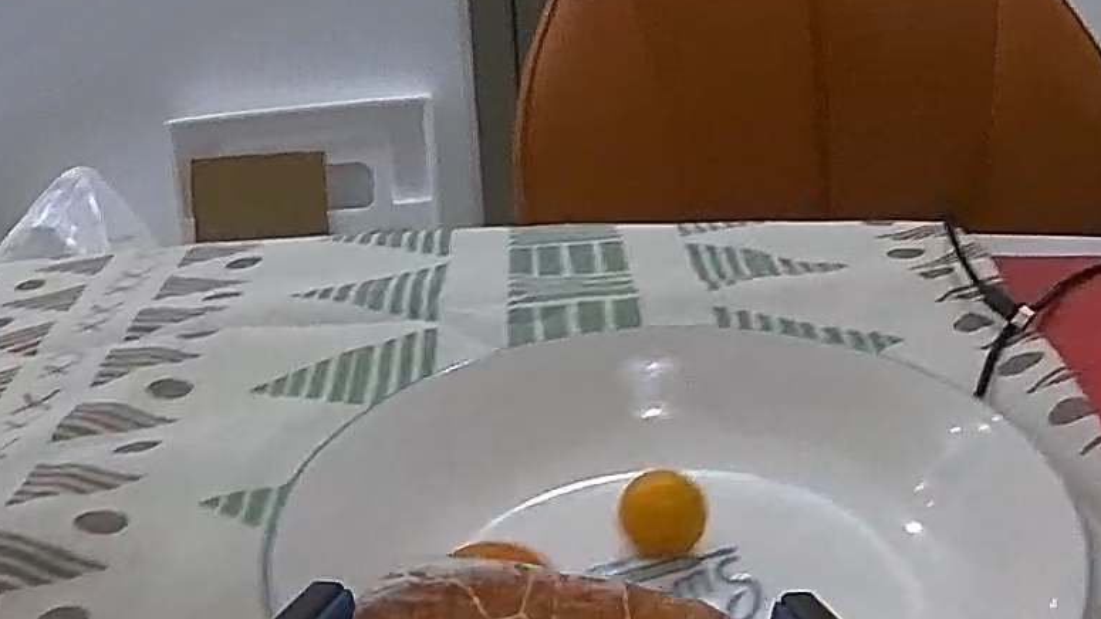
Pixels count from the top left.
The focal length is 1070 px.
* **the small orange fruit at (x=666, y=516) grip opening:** 2.4 centimetres
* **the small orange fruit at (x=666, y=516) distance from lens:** 28.9 centimetres
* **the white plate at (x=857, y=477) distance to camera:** 30.5 centimetres
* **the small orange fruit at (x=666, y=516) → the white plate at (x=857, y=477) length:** 6.1 centimetres
